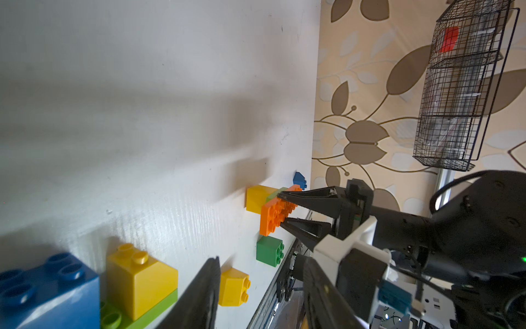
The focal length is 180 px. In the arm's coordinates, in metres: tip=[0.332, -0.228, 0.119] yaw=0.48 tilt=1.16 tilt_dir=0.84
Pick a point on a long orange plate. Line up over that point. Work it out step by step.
Long orange plate: at (272, 215)
Spot straight below the gripper: (140, 228)
Error right in the image ≈ 0.131 m
Error up in the image ≈ -0.032 m (measured in the arm's xy plane; from this camera angle, the point appears above the landing spot)
Image right, in the arm's axes = (cos(yaw), sin(yaw)) = (cos(0.48), sin(0.48)) = (0.887, 0.462)
Image up, in the arm's axes = (-sin(yaw), cos(yaw)) = (-0.462, 0.887)
Move = error right · image right + error up · image up = 0.131 · (0.887, 0.462) + (-0.032) · (-0.462, 0.887) = (0.131, 0.032) m
New position = tip + move = (0.332, -0.228) + (0.131, 0.032) = (0.463, -0.196) m
Length of the move = √(0.131² + 0.032²) = 0.135 m
Lined up already (within 0.02 m)? 0.135 ≥ 0.02, so no
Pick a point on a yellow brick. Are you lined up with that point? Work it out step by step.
Yellow brick: at (139, 281)
Spot straight below the gripper: (140, 228)
Error right in the image ≈ -0.022 m
Error up in the image ≈ -0.016 m
Image right, in the arm's axes = (cos(yaw), sin(yaw)) = (cos(0.48), sin(0.48)) = (0.887, 0.462)
Image up, in the arm's axes = (-sin(yaw), cos(yaw)) = (-0.462, 0.887)
Move = error right · image right + error up · image up = -0.022 · (0.887, 0.462) + (-0.016) · (-0.462, 0.887) = (-0.012, -0.024) m
New position = tip + move = (0.332, -0.228) + (-0.012, -0.024) = (0.320, -0.252) m
Length of the move = √((-0.012)² + (-0.024)²) = 0.027 m
Lined up (within 0.02 m)? 0.027 ≥ 0.02, so no
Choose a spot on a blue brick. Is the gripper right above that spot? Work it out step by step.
Blue brick: at (48, 290)
Spot straight below the gripper: (140, 228)
Error right in the image ≈ -0.054 m
Error up in the image ≈ 0.002 m
Image right, in the arm's axes = (cos(yaw), sin(yaw)) = (cos(0.48), sin(0.48)) = (0.887, 0.462)
Image up, in the arm's axes = (-sin(yaw), cos(yaw)) = (-0.462, 0.887)
Move = error right · image right + error up · image up = -0.054 · (0.887, 0.462) + 0.002 · (-0.462, 0.887) = (-0.049, -0.023) m
New position = tip + move = (0.332, -0.228) + (-0.049, -0.023) = (0.283, -0.251) m
Length of the move = √((-0.049)² + (-0.023)²) = 0.054 m
Lined up (within 0.02 m)? 0.054 ≥ 0.02, so no
